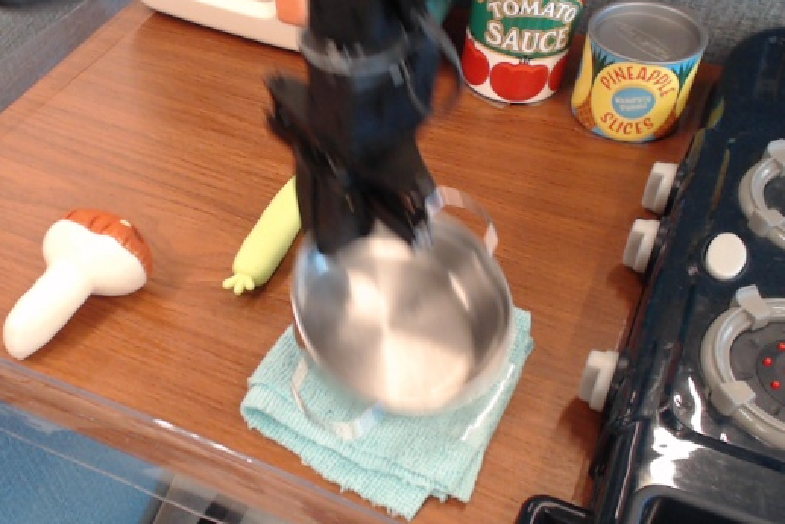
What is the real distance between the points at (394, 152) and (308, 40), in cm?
5.7
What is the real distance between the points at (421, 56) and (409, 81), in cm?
1.0
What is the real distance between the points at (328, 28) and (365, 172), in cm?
5.9
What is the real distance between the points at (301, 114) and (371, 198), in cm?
4.5
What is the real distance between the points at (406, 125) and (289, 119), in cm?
5.9
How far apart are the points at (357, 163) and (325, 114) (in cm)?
2.3
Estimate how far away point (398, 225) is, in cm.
37.0
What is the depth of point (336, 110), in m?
0.35
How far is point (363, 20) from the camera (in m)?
0.32
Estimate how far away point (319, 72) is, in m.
0.35
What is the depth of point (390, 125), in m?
0.37
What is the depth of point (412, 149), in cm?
36.9
